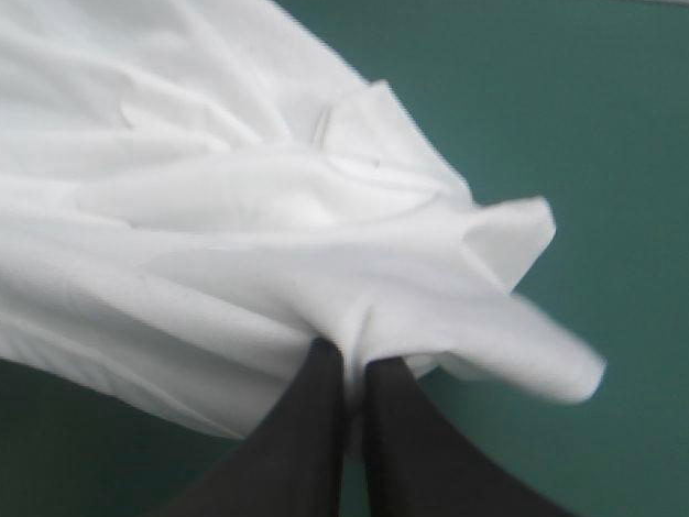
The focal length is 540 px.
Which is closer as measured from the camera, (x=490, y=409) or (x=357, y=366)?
(x=357, y=366)

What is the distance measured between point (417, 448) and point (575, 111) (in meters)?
0.262

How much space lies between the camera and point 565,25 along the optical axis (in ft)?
0.986

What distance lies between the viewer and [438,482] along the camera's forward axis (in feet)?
0.227

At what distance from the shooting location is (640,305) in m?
0.268

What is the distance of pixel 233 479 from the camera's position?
0.070m

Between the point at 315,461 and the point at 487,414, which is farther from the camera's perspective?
the point at 487,414

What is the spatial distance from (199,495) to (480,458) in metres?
0.036

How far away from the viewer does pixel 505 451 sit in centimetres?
26.0

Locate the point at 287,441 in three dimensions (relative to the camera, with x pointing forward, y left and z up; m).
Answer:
(0.080, 0.008, -0.026)

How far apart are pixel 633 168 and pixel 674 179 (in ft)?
0.067

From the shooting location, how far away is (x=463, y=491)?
0.067 m

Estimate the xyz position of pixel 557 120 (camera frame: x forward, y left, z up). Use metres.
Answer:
(0.289, -0.114, 0.074)

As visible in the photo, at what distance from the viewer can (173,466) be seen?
268mm

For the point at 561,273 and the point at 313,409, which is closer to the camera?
the point at 313,409

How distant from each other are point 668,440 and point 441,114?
0.192 meters

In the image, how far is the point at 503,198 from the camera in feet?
0.925
